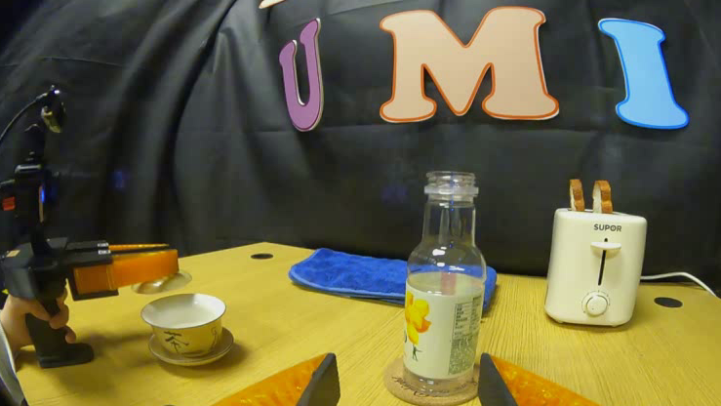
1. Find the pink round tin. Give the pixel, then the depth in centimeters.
I can't answer that: there isn't a pink round tin in the photo.
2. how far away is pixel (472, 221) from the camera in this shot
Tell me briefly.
Approximately 21.3 cm.
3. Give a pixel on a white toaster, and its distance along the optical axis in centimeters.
(596, 267), 29.1 cm
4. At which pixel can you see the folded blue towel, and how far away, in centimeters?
(340, 272), 55.2 cm
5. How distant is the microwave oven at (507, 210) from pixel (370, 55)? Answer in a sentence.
I can't spot any microwave oven.
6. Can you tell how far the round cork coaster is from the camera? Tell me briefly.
21.4 cm.
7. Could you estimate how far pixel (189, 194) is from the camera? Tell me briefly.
96.7 cm from the camera.
